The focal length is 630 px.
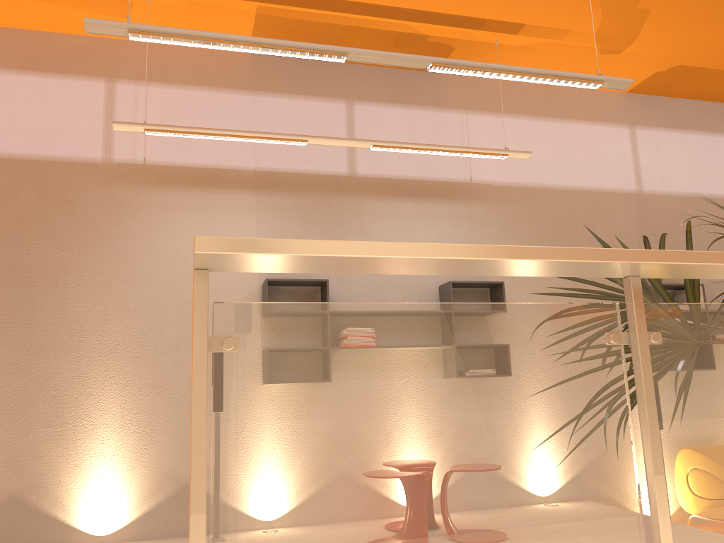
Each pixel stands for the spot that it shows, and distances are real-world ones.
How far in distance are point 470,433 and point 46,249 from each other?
4199 mm

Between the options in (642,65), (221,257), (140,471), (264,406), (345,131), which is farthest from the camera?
(642,65)

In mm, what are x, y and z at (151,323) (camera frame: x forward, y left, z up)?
(4722, 1584, -391)

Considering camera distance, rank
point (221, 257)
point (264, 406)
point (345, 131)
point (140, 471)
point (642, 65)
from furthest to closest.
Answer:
point (642, 65), point (345, 131), point (140, 471), point (264, 406), point (221, 257)

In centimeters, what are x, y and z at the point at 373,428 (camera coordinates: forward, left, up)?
(129, -2, -32)

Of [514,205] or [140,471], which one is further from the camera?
[514,205]

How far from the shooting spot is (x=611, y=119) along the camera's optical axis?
623 cm

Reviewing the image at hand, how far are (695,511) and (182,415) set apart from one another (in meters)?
3.87

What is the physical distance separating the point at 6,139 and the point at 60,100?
494 millimetres

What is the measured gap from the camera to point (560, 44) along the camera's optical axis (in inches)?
212

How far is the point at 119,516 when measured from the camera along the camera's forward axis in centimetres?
442

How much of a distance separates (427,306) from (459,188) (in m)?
4.39

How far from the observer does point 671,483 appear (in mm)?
1449

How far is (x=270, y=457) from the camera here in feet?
4.03

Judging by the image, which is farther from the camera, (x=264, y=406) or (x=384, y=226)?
(x=384, y=226)

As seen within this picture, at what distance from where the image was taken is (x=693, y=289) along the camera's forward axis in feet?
7.07

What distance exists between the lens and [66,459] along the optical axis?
4.40m

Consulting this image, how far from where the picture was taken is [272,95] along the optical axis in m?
5.33

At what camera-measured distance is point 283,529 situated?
3.97ft

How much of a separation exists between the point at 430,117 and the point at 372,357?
15.4 ft

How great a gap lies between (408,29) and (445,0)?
0.45 meters

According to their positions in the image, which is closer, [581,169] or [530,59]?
[530,59]

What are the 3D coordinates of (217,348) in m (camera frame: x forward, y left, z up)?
(1.23, 0.28, -0.15)
